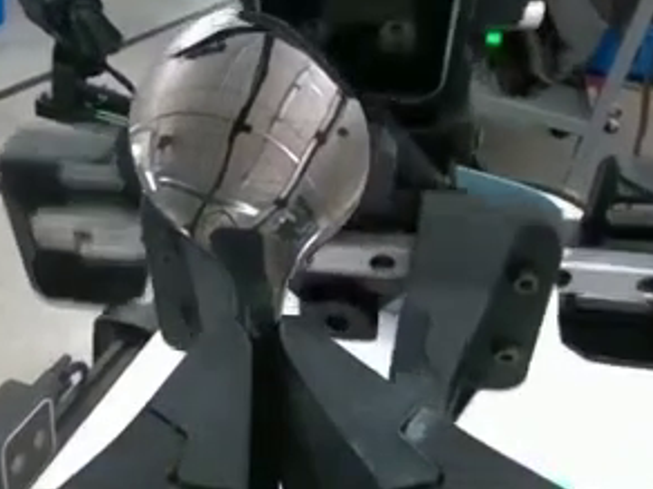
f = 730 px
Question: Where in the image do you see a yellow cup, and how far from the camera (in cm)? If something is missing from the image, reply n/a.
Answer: n/a

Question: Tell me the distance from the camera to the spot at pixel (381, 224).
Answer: 19.4 centimetres

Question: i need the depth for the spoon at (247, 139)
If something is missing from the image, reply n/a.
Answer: 10.9 centimetres

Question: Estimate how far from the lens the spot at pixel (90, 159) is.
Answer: 19.1 centimetres

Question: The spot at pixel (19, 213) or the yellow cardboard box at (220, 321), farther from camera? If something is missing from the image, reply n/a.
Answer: n/a

